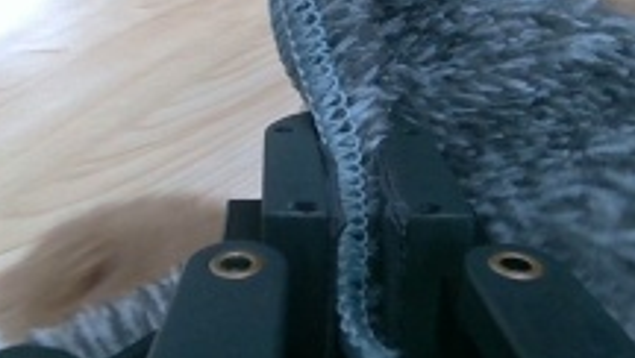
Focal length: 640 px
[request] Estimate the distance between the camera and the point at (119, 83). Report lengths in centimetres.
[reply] 24.4 cm
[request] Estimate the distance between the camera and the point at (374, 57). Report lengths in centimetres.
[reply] 11.7 cm
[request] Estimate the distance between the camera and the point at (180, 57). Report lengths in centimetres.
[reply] 25.4 cm
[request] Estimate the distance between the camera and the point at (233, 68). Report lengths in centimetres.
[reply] 25.3 cm
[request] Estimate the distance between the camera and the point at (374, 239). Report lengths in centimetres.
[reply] 9.5 cm
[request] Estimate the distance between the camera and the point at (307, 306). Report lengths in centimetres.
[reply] 8.7 cm
